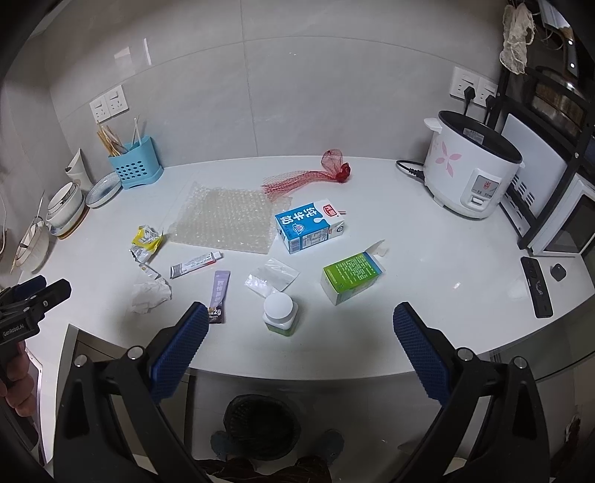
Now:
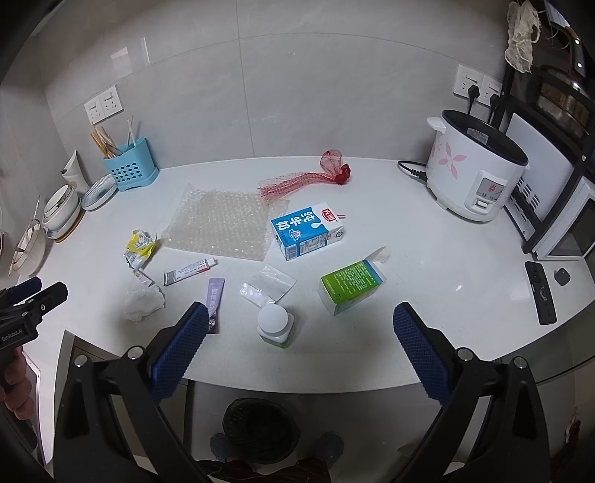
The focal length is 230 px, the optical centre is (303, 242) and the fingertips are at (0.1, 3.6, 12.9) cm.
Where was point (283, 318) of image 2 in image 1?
[288, 306]
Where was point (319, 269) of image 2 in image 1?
[321, 261]
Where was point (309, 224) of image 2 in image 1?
[312, 219]
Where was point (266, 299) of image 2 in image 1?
[271, 289]
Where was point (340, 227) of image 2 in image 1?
[341, 222]
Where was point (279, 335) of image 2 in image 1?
[283, 322]
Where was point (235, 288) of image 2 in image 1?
[240, 280]
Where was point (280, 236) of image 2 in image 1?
[284, 230]
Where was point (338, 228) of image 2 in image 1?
[339, 223]
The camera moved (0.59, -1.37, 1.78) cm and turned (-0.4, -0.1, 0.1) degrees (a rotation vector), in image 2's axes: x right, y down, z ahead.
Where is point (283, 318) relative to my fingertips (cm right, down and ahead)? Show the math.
Same point in image 1: (288, 306)
Lens distortion: too large to triangulate
Estimated depth: about 25.7 cm
Right of the camera: about -2.3 cm
Down from the camera: about 9.0 cm
From the fingertips = (right, down, depth) - fingertips = (-2.3, 9.0, 25.7) - (0.1, 3.6, 12.9) = (-2.4, 5.4, 12.8) cm
If I closed now, would that point be between the fingertips? no
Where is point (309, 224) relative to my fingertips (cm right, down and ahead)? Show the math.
Same point in image 1: (312, 219)
Lens distortion: small
Corrected for the turn = (312, 219) rotated by (0.4, 0.1, -0.1) degrees = (312, 217)
Parallax in y = 217 - 224 = -7 px, too small to triangulate
Estimated depth: about 38.4 cm
Right of the camera = (x - centre x) * depth / focal length = (309 - 303) * 38.4 / 230 = 1.0 cm
Down from the camera = (y - centre y) * depth / focal length = (224 - 242) * 38.4 / 230 = -3.0 cm
From the fingertips = (right, down, depth) - fingertips = (1.0, -3.0, 38.4) - (0.1, 3.6, 12.9) = (0.9, -6.6, 25.5) cm
If I closed now, would that point be between the fingertips? no
